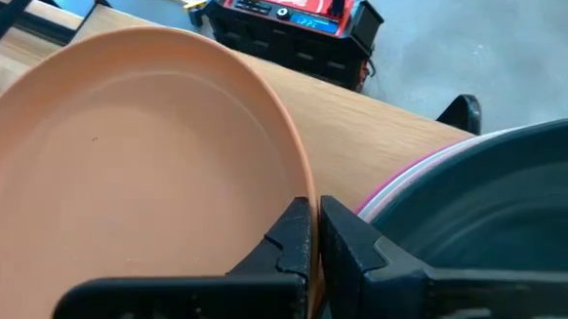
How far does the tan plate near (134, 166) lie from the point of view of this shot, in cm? 14.9 centimetres, roughly.
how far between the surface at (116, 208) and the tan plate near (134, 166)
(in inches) It's about 0.8 inches.
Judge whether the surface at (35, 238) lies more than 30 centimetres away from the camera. nope
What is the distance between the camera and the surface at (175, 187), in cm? 14.3 centimetres or so.
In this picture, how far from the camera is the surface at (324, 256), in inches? Maybe 3.6 inches.
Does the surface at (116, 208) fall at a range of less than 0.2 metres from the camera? yep
